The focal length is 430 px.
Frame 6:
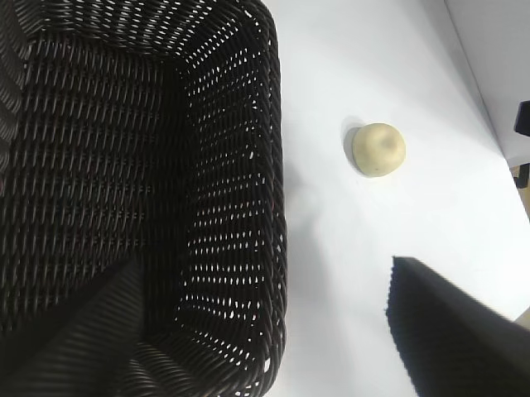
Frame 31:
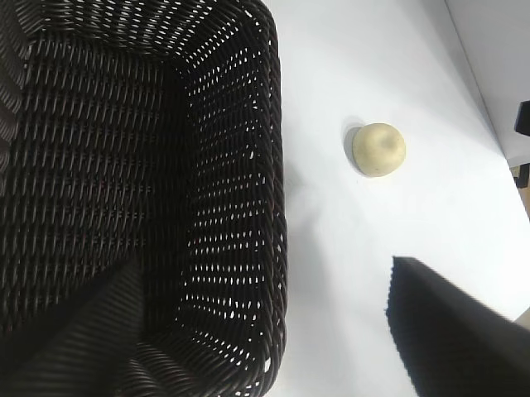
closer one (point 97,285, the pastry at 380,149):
point 97,285
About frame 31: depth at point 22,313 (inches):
11.6
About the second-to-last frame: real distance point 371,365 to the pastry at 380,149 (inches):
11.3
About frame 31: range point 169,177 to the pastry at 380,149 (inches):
13.3
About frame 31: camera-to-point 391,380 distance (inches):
20.5
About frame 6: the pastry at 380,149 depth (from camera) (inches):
24.1
